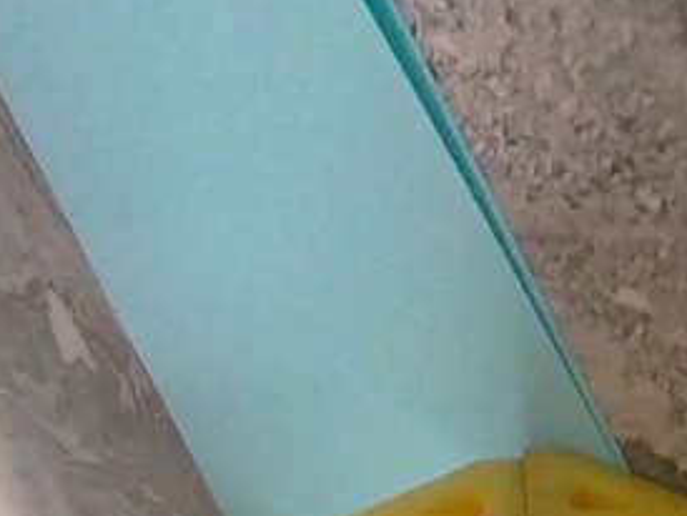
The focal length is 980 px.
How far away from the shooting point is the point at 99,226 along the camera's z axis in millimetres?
173

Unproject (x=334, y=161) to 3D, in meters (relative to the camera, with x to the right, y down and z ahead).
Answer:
(-0.001, -0.010, 0.104)

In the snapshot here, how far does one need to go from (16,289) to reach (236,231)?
0.406ft

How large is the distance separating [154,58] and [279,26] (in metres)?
0.033

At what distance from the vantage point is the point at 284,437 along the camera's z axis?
143mm

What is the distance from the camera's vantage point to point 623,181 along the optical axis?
7.2 centimetres

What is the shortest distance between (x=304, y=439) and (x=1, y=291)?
0.448 feet

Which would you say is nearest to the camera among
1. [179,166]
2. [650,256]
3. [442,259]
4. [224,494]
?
[650,256]

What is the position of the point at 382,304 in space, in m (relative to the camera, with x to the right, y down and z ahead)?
(0.004, 0.005, 0.107)

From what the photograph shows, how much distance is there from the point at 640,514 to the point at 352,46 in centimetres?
5.0

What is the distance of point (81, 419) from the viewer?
0.760ft

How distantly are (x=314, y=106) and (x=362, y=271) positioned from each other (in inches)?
0.73

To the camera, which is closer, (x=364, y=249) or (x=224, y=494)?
(x=364, y=249)

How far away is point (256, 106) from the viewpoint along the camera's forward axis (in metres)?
0.113

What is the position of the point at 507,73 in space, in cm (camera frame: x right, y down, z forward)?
(1.3, -1.5, 7.8)

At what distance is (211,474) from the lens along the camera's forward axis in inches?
6.78

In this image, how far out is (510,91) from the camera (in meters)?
0.079

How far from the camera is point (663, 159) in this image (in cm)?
6.8

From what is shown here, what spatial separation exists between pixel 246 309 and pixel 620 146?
7.5 cm

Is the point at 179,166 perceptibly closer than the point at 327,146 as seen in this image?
No

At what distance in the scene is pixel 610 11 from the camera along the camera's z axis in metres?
0.067

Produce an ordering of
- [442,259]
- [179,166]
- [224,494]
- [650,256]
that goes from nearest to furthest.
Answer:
[650,256]
[442,259]
[179,166]
[224,494]

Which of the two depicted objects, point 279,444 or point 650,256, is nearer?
point 650,256
